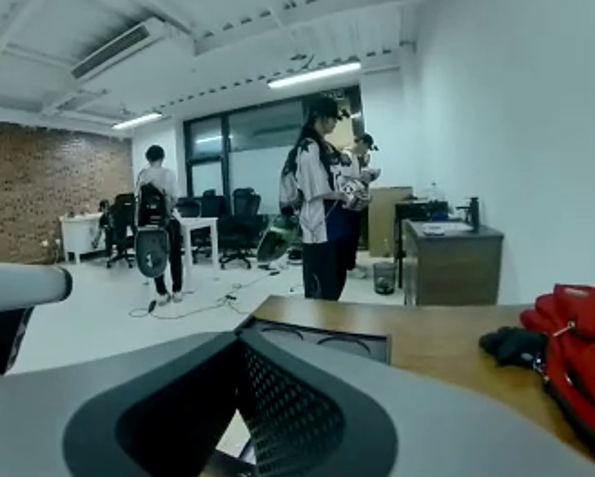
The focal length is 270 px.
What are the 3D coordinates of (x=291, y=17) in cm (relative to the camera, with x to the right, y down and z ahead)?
(2.2, -216.7, 221.4)

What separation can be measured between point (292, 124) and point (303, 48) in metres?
1.343

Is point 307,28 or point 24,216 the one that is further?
point 24,216

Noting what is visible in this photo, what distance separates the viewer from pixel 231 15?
2185mm

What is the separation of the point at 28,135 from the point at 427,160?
5957mm

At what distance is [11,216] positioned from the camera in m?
2.865

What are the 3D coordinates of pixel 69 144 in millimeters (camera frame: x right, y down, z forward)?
(-4099, -1648, 3720)

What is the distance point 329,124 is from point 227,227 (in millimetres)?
2567

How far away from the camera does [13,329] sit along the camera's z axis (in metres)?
0.115

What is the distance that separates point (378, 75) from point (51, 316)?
4.896m

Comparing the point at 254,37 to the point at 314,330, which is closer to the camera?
the point at 314,330

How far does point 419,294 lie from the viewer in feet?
5.014

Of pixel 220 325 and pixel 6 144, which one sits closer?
pixel 220 325

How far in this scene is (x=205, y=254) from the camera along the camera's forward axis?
408.9cm

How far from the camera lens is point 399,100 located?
3.470m

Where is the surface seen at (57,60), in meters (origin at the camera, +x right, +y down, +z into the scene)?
(-2.803, -2.088, 2.056)

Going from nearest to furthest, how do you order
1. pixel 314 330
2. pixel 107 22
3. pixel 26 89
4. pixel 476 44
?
1. pixel 314 330
2. pixel 476 44
3. pixel 107 22
4. pixel 26 89

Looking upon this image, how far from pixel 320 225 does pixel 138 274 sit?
2774 millimetres

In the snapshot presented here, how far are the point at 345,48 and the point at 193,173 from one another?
3264 mm

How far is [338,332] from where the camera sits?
44.0cm

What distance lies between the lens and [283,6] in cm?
217.5

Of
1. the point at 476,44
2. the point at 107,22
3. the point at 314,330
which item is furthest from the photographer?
the point at 107,22

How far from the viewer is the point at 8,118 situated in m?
2.583
